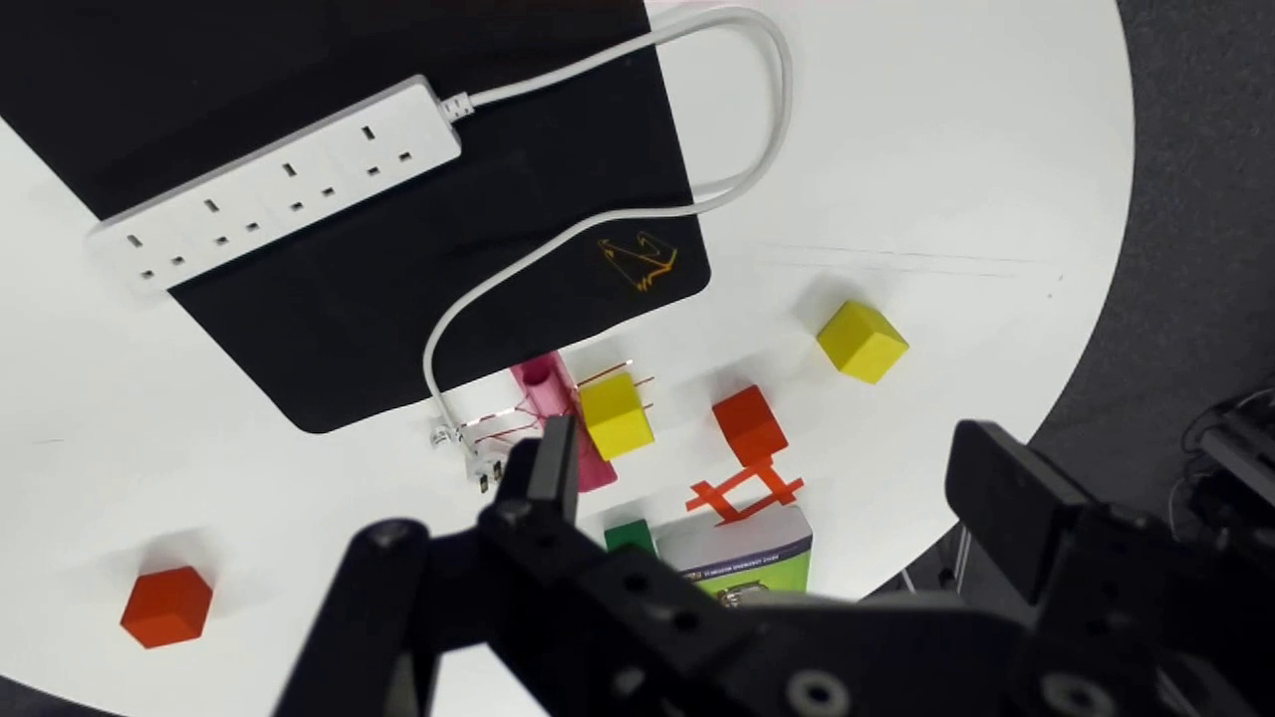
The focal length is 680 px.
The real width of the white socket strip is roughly 49mm.
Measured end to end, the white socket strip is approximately 233mm.
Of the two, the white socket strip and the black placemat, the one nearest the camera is the white socket strip.
